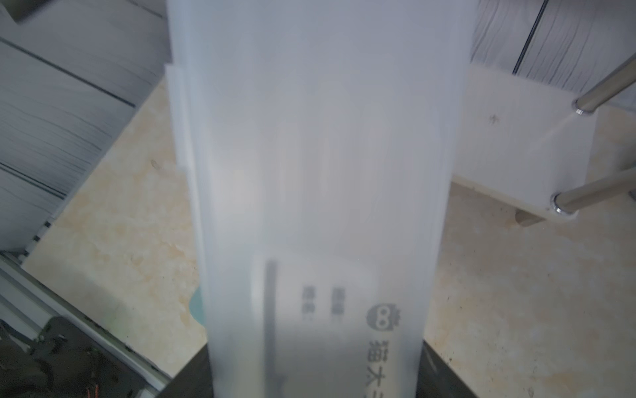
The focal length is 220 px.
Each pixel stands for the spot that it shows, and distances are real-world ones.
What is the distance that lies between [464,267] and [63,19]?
0.78 m

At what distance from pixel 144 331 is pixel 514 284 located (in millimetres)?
575

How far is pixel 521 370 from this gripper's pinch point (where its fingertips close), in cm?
37.7

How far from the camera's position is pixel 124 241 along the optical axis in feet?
1.32

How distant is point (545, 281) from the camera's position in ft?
1.07

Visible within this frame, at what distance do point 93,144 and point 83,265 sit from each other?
25.8 cm

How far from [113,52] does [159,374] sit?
0.58m

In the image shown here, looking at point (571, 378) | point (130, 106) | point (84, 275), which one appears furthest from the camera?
point (130, 106)

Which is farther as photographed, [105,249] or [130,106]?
[130,106]

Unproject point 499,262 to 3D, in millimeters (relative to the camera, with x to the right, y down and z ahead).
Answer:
(282, 73, 339)

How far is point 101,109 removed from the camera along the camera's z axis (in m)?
0.48

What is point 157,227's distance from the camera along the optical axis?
0.40m

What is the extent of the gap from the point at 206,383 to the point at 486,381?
38.7cm

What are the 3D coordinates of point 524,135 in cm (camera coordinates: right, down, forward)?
(30.5, -10.2, 32.3)

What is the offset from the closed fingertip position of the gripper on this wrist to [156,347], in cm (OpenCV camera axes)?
(-24.9, 14.8, 25.2)

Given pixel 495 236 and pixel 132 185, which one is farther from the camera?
pixel 132 185

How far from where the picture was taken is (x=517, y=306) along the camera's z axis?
1.052 feet

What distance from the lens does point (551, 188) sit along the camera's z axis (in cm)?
29.8

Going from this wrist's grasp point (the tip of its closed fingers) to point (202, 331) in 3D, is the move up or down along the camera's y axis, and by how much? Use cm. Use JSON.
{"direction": "down", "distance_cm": 12.5}

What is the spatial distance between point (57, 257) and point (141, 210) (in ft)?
0.54

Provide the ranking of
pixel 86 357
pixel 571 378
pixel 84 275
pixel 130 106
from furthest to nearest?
pixel 130 106 → pixel 84 275 → pixel 86 357 → pixel 571 378

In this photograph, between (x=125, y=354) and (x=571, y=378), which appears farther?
(x=125, y=354)

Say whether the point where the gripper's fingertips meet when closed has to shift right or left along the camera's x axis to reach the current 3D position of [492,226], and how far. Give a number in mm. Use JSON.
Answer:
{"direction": "right", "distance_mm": 282}

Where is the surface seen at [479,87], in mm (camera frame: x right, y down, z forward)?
(260, -182, 350)

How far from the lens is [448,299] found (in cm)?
33.0

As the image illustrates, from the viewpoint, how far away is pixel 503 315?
31.9 centimetres

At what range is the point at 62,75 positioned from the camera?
416 mm
